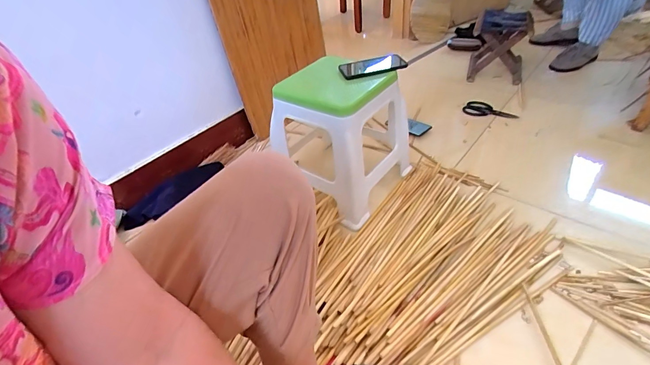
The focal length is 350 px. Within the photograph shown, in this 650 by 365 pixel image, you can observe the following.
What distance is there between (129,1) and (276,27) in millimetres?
474

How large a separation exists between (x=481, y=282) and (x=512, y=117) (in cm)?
76.8

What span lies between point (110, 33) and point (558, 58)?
5.725 feet

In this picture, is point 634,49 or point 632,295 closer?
point 632,295

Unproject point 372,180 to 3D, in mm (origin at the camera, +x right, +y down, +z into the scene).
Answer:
(129, -4, 955)

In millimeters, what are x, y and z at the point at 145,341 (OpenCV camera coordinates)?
(-141, 125, 276)

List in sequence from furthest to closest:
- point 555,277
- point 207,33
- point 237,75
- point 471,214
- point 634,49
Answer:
point 634,49
point 237,75
point 207,33
point 471,214
point 555,277

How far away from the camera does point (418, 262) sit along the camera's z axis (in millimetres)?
801

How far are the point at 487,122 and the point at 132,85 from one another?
125.7 cm

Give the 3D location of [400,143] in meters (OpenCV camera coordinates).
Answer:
(0.237, -0.121, 1.098)

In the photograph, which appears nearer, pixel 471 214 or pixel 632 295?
pixel 632 295

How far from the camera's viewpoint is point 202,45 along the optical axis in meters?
1.111

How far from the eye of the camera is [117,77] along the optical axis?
118.3 cm

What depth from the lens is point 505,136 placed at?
1.249 m

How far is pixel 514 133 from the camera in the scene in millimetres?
1239

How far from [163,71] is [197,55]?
146mm

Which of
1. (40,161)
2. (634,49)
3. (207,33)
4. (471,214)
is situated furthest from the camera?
(634,49)

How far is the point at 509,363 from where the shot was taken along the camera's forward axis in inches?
24.98

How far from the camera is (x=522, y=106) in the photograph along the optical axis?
4.445 ft

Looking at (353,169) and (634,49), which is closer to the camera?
(353,169)

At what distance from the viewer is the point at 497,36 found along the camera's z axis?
1.475m

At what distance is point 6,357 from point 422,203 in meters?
0.879

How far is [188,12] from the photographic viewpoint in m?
1.081
